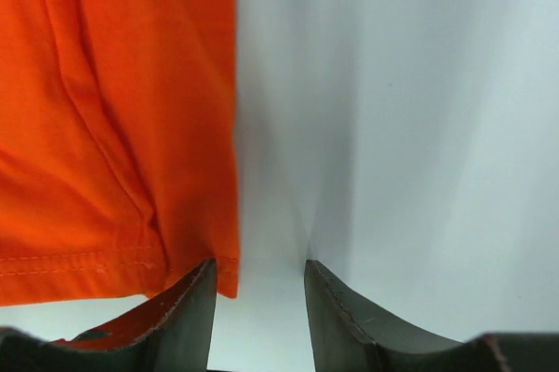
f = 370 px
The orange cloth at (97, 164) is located 0.07 m from the end effector's fingertips.
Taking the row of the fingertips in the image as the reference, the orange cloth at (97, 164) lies above it.
